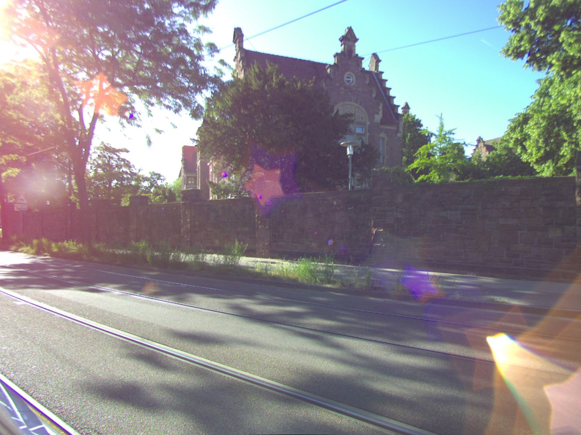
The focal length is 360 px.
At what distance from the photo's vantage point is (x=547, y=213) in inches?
315

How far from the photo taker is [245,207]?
14169 millimetres

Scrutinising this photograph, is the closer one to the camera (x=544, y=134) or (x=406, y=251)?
(x=406, y=251)

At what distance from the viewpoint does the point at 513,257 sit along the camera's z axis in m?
8.47

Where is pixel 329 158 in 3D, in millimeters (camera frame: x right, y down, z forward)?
(1944, -2860, 17979)

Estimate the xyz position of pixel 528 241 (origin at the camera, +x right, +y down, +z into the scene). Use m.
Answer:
(5.46, 0.55, 8.25)

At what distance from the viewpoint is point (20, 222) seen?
3158 centimetres

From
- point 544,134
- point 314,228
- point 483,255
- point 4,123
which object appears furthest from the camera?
point 4,123

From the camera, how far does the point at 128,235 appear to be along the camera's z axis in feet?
65.4

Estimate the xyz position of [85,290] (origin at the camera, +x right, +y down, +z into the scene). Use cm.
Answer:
(-491, 170, 874)

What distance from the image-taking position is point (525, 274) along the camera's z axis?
8221 millimetres

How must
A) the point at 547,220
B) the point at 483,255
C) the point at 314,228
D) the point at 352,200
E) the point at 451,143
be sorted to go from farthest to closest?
1. the point at 451,143
2. the point at 314,228
3. the point at 352,200
4. the point at 483,255
5. the point at 547,220

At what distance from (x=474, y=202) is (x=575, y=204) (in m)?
1.97

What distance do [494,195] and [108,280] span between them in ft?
33.9

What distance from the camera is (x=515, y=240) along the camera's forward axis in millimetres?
8406

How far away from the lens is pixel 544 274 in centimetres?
799

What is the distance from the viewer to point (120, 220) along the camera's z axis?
20.4m

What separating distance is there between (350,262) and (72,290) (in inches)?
290

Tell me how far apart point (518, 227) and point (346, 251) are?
4.66 metres

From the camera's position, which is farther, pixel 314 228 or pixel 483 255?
pixel 314 228

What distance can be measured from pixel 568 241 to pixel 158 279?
10129mm

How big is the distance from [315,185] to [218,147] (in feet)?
18.2

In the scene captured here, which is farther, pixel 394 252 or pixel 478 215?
pixel 394 252
